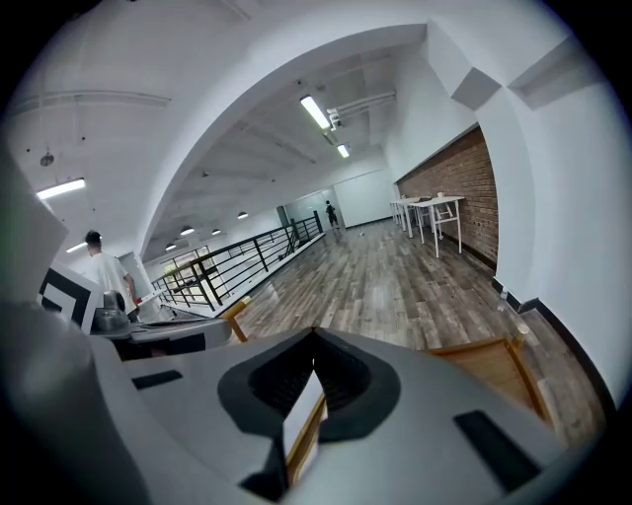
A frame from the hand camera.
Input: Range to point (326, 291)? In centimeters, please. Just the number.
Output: 194.1
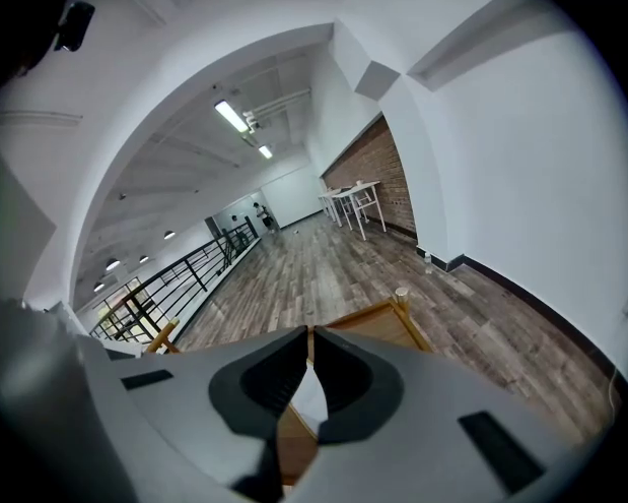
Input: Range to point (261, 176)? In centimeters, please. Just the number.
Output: 475.4
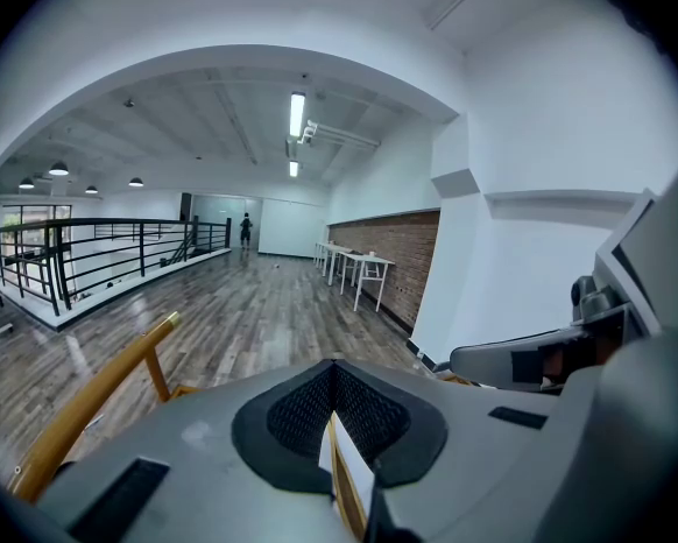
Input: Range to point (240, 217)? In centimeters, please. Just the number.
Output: 485.6
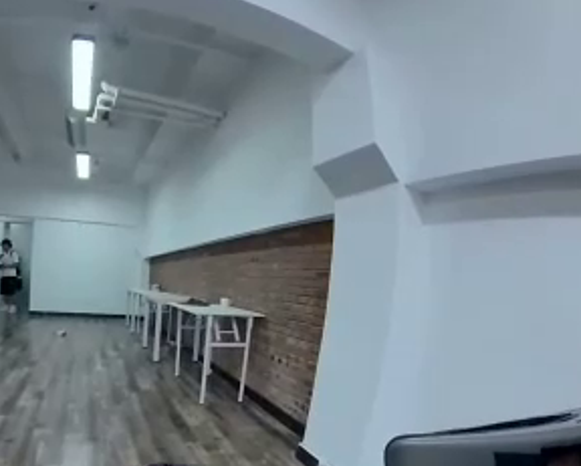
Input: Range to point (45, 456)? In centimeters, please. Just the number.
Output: 85.5
